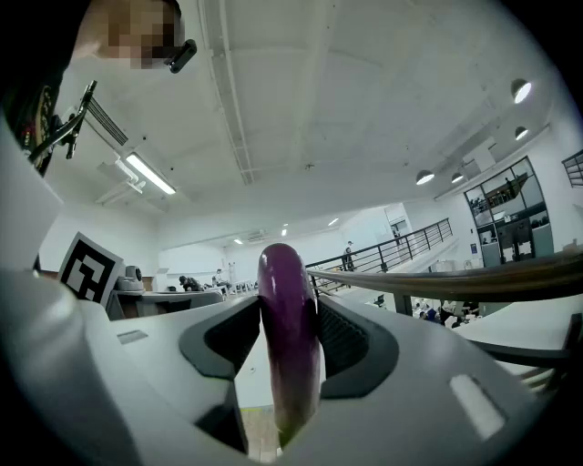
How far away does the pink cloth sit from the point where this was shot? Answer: I don't see any pink cloth in this image.
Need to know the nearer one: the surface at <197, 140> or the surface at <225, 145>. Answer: The surface at <197, 140>
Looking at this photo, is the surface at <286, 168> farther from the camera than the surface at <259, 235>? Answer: No
